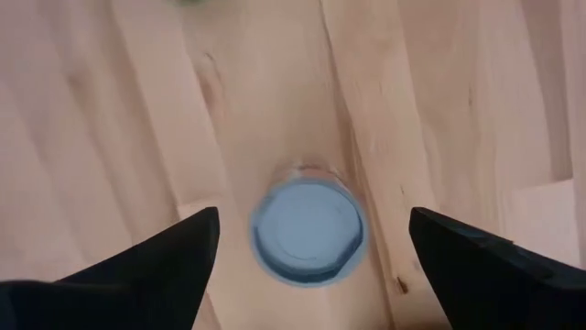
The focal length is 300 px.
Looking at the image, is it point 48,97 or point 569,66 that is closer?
point 569,66

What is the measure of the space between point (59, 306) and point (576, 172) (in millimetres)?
277

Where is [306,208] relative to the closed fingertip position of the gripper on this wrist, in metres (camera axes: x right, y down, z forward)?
(-0.002, 0.004, 0.051)

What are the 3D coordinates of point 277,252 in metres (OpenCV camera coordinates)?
(-0.007, 0.048, 0.166)

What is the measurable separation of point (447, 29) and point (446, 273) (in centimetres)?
16.4

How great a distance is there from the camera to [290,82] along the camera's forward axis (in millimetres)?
199

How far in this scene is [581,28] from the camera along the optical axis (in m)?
0.183

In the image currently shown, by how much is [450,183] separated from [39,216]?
1.020ft

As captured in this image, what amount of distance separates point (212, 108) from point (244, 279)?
0.431 feet

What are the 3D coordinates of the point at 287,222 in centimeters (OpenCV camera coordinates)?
(-0.2, 3.0, 16.3)

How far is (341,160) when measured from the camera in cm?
20.7

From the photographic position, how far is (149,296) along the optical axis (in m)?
0.063

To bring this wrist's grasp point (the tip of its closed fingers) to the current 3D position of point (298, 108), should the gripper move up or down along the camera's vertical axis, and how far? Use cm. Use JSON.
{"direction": "up", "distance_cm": 5.8}

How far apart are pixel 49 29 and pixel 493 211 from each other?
0.332 meters

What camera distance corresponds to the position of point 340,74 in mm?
196

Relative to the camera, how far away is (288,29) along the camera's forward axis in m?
0.192

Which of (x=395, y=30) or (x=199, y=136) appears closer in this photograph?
(x=395, y=30)

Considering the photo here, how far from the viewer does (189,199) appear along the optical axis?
0.721 feet

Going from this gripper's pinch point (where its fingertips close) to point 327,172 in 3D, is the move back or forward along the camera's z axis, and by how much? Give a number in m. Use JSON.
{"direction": "forward", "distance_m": 0.099}

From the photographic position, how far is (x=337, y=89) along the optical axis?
198mm

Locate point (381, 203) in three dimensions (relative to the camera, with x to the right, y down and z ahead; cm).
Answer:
(6.5, 2.7, 21.2)

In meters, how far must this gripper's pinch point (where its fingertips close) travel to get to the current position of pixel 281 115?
0.109

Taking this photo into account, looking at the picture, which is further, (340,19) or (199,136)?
(199,136)

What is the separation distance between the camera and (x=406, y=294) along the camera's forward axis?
22.6 centimetres

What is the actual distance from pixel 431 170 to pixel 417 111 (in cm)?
4.2
